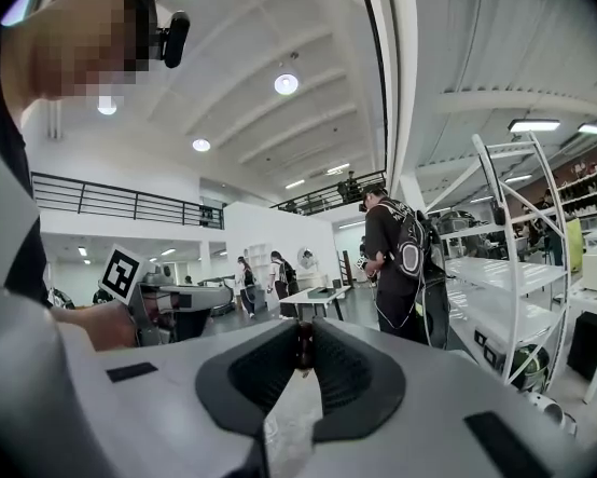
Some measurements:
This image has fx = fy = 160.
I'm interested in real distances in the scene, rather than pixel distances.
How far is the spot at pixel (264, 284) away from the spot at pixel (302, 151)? About 18.6 feet
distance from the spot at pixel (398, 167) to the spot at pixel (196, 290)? About 10.4 feet
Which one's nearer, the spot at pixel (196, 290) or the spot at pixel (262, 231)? The spot at pixel (196, 290)
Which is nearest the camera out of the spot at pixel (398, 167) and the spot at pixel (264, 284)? The spot at pixel (398, 167)
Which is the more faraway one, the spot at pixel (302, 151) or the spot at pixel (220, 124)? The spot at pixel (302, 151)
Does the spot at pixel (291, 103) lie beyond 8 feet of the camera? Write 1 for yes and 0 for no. 1
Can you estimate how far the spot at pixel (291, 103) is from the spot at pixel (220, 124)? About 8.3 feet
